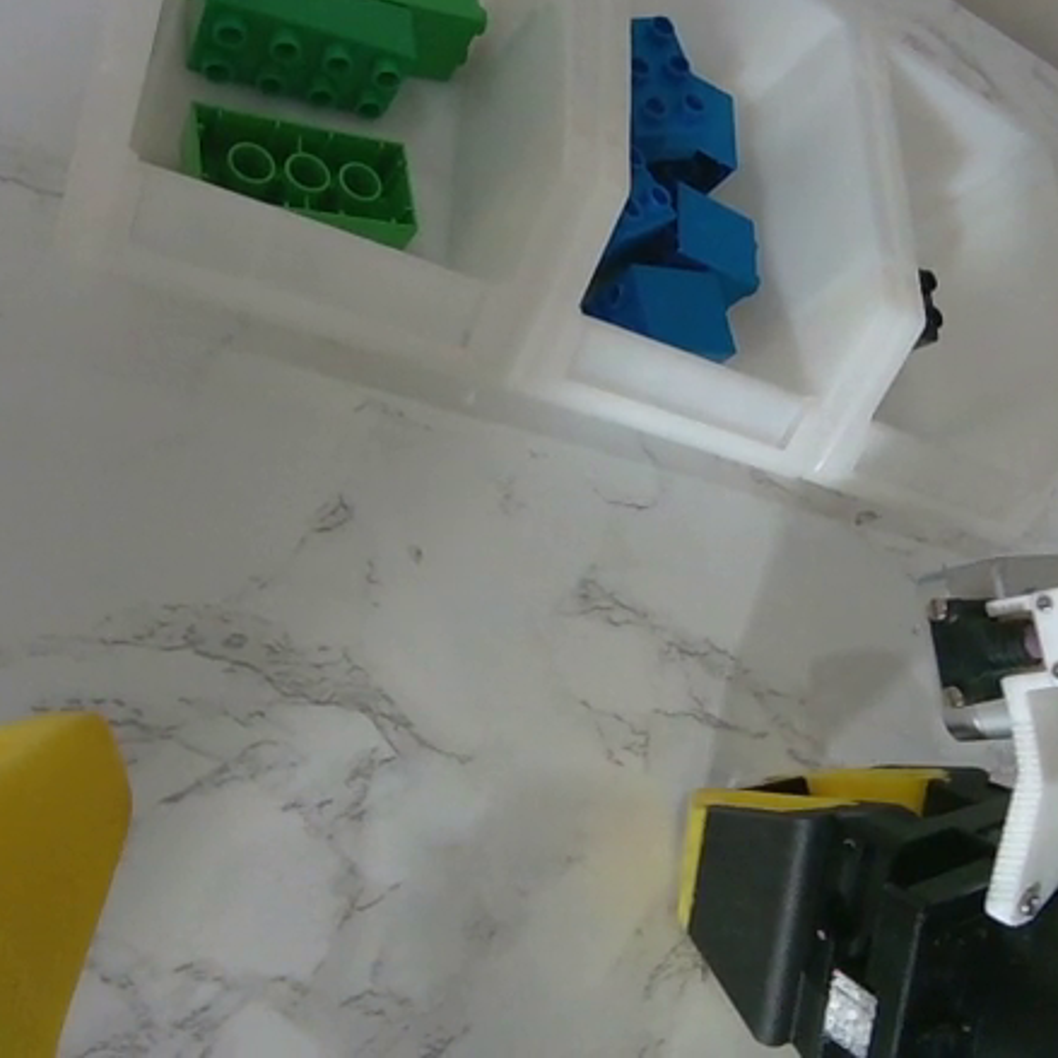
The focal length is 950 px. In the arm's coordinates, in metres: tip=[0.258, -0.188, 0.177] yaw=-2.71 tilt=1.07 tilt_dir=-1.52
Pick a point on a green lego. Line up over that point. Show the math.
Green lego: pixel (341, 179)
Spot straight below the gripper: (206, 843)
Offset right in the picture ≈ 0.001 m
Offset up in the picture ≈ 0.181 m
Picture right, in the arm's axes = (cos(yaw), sin(yaw)) = (cos(-2.71), sin(-2.71)) = (-0.908, -0.418)
Picture up, in the arm's axes = (-sin(yaw), cos(yaw)) = (0.418, -0.908)
Move = offset right × picture right + offset up × picture up = 0.001 × (-0.908, -0.418) + 0.181 × (0.418, -0.908) = (0.075, -0.165) m
New position = tip + move = (0.258, -0.188) + (0.075, -0.165) = (0.333, -0.353) m
Length of the move = √(0.075² + (-0.165)²) = 0.181 m
Lined up before moving (within 0.02 m)? 0.181 ≥ 0.02, so no
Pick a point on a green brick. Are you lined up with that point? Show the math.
Green brick: pixel (278, 32)
Spot straight below the gripper: (206, 843)
Offset right in the picture ≈ -0.026 m, after correcting for the viewing angle (in raw pixels, the point is right of the landing spot)
Offset up in the picture ≈ 0.221 m
Picture right, in the arm's axes = (cos(yaw), sin(yaw)) = (cos(-2.71), sin(-2.71)) = (-0.908, -0.418)
Picture up, in the arm's axes = (-sin(yaw), cos(yaw)) = (0.418, -0.908)
Move = offset right × picture right + offset up × picture up = -0.026 × (-0.908, -0.418) + 0.221 × (0.418, -0.908) = (0.116, -0.190) m
New position = tip + move = (0.258, -0.188) + (0.116, -0.190) = (0.374, -0.378) m
Length of the move = √(0.116² + (-0.190)²) = 0.223 m
Lined up (within 0.02 m)? 0.223 ≥ 0.02, so no
